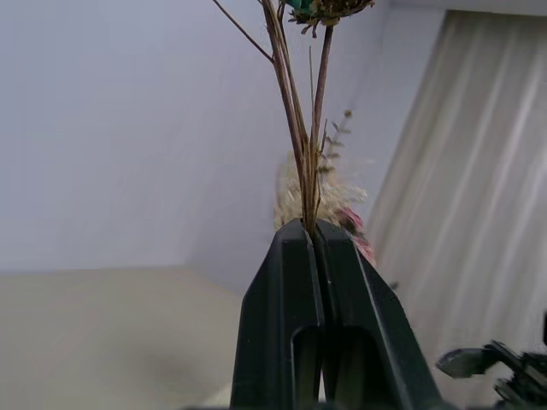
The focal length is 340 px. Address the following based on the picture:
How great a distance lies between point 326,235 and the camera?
8.0cm

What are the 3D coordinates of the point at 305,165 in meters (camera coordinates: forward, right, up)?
(0.096, 0.009, 0.012)

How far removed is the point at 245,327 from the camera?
62mm

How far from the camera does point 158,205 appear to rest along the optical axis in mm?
811

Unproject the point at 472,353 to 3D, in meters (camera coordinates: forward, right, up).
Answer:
(0.313, 0.186, -0.137)

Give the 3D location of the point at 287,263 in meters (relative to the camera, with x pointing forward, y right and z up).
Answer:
(0.071, 0.003, -0.012)

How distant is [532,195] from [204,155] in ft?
4.039

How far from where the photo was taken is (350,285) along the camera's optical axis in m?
0.067

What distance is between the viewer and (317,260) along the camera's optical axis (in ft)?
0.248

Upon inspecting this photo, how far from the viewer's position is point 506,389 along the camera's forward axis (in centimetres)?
29.7

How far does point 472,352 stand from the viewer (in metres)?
0.313

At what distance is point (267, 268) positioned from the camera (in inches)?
2.83

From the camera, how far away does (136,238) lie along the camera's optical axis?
789mm

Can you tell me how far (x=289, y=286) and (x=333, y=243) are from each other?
1.7cm
